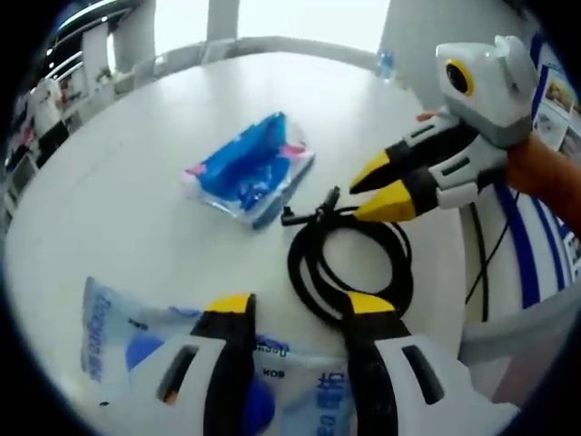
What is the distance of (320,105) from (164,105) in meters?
0.387

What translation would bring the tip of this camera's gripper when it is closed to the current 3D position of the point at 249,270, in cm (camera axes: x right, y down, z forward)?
(-3.5, -0.7, 1.7)

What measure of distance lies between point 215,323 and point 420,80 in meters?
2.209

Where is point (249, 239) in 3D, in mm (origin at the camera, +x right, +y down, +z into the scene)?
(-41, 22, 157)

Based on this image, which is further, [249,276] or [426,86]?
[426,86]

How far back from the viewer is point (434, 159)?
13.4 cm

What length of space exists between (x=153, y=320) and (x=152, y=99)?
629mm

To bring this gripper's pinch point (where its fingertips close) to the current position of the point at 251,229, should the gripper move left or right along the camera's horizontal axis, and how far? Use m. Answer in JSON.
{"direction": "left", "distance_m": 0.038}

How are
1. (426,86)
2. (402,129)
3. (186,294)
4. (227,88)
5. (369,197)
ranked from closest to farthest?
1. (186,294)
2. (369,197)
3. (402,129)
4. (227,88)
5. (426,86)

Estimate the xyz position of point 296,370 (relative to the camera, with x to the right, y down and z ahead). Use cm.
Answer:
(-0.1, 9.7, 9.0)

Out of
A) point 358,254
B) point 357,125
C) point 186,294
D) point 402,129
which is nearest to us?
point 186,294

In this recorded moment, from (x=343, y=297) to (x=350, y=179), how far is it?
0.141m

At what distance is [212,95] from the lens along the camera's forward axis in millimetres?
374

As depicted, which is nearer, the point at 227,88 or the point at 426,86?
the point at 227,88

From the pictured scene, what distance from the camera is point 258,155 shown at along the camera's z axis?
0.626ft

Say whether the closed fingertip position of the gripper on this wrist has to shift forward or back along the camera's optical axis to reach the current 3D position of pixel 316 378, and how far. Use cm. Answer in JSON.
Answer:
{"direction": "back", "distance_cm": 3.8}

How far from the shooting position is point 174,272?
0.419ft

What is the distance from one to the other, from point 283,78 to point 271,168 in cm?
50.1

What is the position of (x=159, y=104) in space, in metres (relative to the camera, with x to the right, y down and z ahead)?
(-0.373, -0.294, 0.354)

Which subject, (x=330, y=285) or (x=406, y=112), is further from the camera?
(x=406, y=112)

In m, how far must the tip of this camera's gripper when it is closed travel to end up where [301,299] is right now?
0.013

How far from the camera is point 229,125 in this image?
0.898 feet

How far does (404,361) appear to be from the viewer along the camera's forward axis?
4.7 cm

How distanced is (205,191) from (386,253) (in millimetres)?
168

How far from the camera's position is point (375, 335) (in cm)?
6.8

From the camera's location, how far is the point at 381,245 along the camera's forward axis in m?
0.167

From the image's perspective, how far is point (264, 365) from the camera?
0.302 feet
